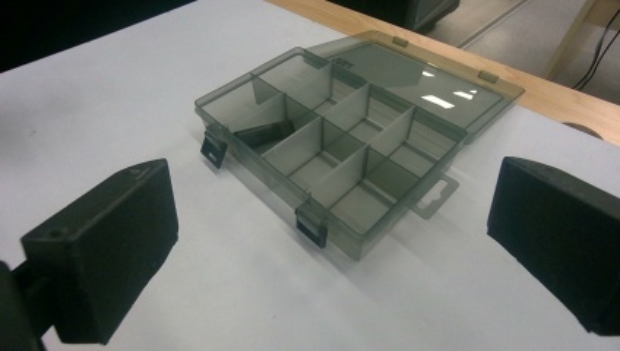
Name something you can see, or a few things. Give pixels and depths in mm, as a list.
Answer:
- box (271, 196): 264 mm

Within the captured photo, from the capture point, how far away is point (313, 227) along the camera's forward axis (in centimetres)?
21.5

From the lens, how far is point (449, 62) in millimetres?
370

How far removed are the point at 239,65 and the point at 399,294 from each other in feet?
1.07

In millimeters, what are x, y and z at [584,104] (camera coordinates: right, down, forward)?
(307, -79, 352)

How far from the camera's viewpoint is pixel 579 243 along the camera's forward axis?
0.208ft

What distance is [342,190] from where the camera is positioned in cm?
25.5

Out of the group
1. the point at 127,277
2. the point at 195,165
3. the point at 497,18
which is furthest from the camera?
the point at 497,18

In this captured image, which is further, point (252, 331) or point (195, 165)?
point (195, 165)

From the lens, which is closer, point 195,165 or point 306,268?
point 306,268

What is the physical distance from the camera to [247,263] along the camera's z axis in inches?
8.96

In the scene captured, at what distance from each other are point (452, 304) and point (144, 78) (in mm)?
402

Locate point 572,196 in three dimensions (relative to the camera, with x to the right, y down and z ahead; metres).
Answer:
(0.054, 0.004, 0.065)

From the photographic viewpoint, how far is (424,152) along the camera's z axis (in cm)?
28.7

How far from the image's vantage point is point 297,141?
258 mm

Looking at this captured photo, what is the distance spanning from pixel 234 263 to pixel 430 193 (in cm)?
14.7

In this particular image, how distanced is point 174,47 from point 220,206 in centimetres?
29.1

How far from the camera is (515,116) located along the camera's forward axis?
12.47 inches
